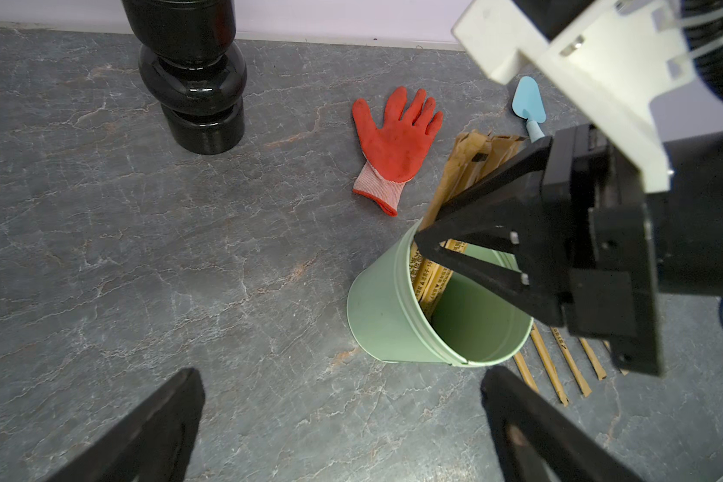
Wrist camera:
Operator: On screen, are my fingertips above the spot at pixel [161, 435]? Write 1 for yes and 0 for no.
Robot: 1
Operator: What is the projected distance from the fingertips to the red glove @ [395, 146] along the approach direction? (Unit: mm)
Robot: 370 mm
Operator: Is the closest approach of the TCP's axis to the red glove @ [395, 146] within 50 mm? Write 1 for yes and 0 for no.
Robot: 0
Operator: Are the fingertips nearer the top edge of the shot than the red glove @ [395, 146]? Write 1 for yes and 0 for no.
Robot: 0
